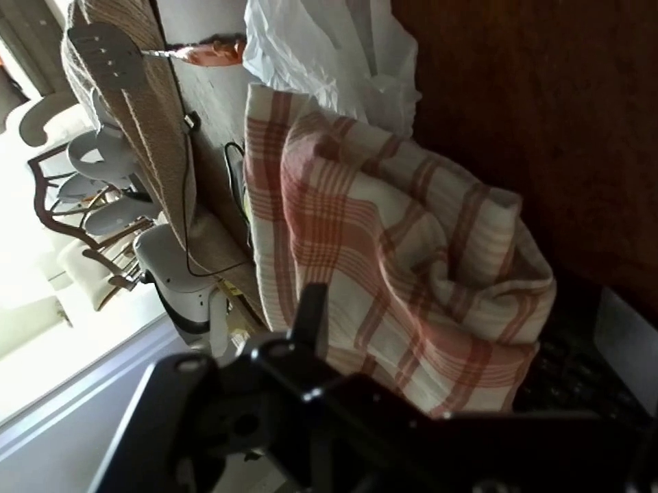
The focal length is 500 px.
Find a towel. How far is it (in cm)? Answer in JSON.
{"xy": [378, 221], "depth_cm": 22.1}
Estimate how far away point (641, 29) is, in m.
0.164
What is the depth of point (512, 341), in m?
0.229
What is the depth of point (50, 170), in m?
2.062
